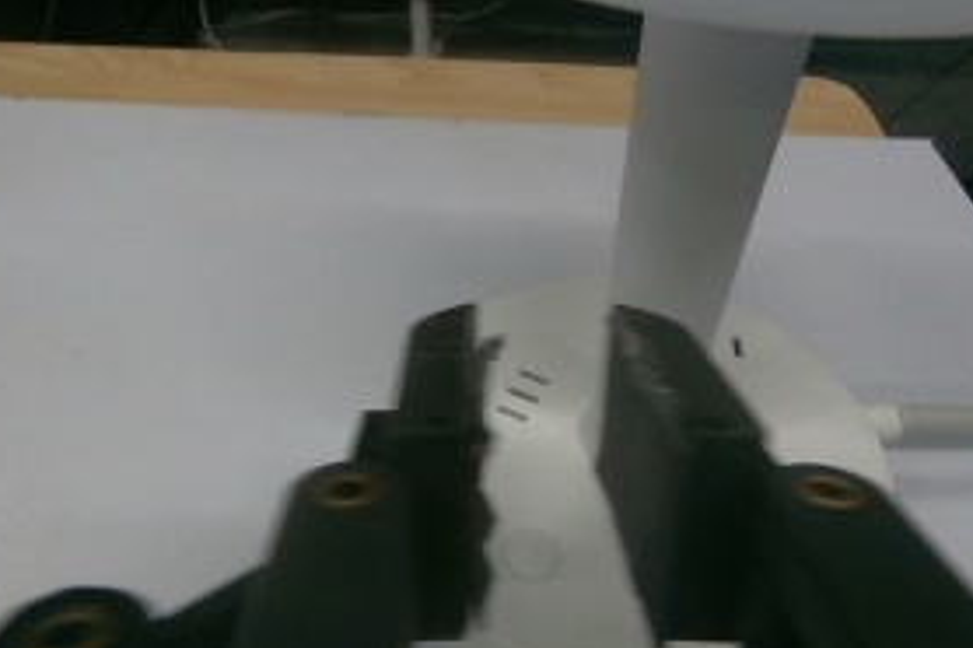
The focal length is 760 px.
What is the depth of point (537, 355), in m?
0.191
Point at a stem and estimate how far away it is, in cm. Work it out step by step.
Location: (698, 155)
Edge pixels: (627, 150), (761, 191)
Span in the image = √((761 - 627)² + (191 - 150)²) = 140 px
Physical span ≈ 2.2 cm
Distance = focal length × physical span / span in the image = 760 × 2.2 / 140 = 11.9 cm
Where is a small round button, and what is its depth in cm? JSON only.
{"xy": [533, 555], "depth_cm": 15.3}
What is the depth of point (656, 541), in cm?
8.2
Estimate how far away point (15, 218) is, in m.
0.283
